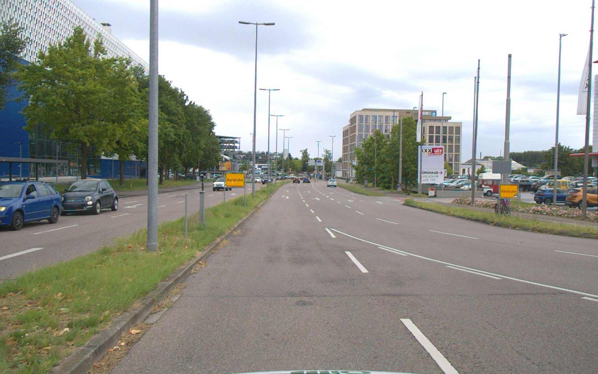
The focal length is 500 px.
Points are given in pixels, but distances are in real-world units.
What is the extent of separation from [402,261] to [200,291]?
15.6 ft

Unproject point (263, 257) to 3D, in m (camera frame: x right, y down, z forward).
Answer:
(-0.84, 1.48, 10.58)

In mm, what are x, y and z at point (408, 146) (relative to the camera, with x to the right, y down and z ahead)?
(13844, -4781, 66733)

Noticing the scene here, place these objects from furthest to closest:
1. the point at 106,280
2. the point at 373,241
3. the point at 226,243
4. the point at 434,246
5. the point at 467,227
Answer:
the point at 467,227, the point at 373,241, the point at 434,246, the point at 226,243, the point at 106,280

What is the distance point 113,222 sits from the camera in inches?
708

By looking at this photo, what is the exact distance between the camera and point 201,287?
7528 mm

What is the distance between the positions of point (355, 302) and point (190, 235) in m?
5.84

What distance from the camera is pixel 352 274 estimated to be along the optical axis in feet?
28.8

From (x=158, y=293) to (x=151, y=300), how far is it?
35 centimetres

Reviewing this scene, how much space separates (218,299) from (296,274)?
7.09 feet

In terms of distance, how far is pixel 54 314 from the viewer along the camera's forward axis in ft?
17.6

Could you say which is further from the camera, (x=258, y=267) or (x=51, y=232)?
(x=51, y=232)

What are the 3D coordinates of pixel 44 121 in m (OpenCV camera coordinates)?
(-22.18, -5.11, 42.94)

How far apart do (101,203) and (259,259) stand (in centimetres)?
1454

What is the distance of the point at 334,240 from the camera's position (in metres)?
14.2

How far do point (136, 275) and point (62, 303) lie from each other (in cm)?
162

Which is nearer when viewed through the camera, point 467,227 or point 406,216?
point 467,227

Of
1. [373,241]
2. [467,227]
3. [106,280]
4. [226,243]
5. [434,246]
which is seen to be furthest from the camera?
[467,227]

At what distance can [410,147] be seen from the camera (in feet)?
217

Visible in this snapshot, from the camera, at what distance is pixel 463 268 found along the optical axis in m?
9.78

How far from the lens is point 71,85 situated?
4151 centimetres

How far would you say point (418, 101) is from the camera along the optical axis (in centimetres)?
5806

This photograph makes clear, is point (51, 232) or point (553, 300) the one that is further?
point (51, 232)
